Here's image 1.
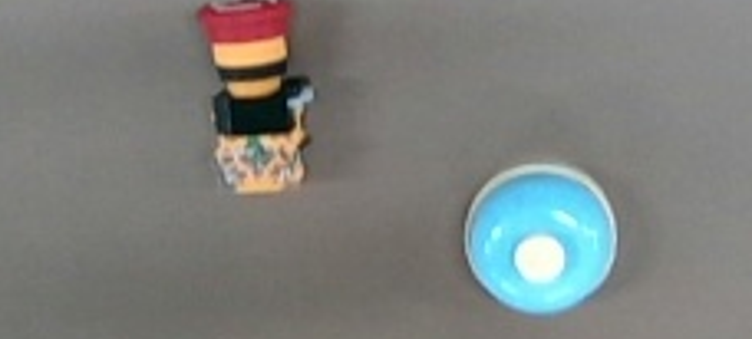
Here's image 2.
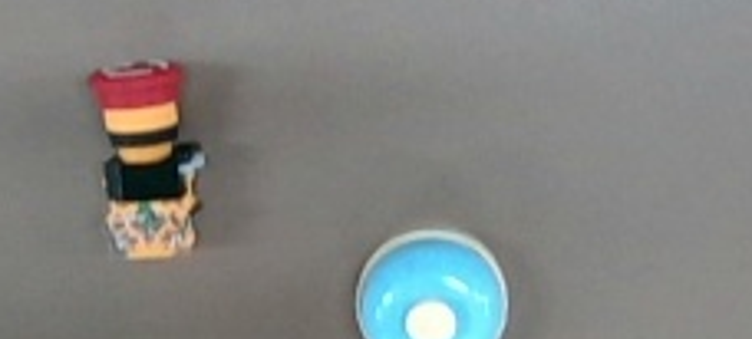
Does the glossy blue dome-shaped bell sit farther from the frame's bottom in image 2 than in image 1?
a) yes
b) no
b
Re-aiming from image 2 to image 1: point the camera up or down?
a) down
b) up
a
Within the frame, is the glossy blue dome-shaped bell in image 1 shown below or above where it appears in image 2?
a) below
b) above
b
